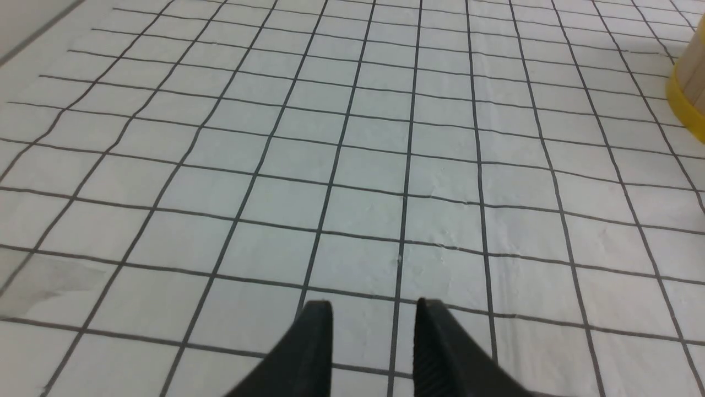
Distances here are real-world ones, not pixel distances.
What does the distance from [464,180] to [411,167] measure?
1.43 inches

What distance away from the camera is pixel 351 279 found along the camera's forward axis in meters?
0.271

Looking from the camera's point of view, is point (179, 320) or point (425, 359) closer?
point (425, 359)

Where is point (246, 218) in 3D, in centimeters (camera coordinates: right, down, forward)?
(-6.6, 0.8, 29.9)

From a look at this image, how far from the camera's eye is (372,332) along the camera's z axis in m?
0.250

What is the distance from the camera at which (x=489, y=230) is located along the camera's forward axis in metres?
0.304

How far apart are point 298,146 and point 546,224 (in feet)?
0.567

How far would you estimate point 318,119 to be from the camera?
377mm

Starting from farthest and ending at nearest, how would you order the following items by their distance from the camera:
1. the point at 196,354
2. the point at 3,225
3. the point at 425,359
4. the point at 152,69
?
the point at 152,69 → the point at 3,225 → the point at 196,354 → the point at 425,359

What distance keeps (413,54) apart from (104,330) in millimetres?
343

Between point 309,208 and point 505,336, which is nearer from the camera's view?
point 505,336

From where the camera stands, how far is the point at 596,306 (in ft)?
0.882

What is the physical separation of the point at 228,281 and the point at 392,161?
14.3 centimetres

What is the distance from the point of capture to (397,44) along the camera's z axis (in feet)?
1.549

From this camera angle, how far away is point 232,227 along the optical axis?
11.56 inches

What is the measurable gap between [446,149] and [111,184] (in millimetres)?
225

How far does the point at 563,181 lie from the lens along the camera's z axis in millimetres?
341

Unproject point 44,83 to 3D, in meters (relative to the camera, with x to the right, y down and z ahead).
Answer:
(-0.242, -0.094, 0.388)

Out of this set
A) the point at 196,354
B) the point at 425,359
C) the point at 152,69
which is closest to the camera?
the point at 425,359

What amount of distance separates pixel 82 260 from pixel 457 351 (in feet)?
0.800

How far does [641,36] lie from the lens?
52.2 centimetres

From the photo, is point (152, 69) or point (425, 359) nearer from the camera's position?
point (425, 359)

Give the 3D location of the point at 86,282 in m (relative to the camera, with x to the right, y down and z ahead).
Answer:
(-0.140, 0.040, 0.260)
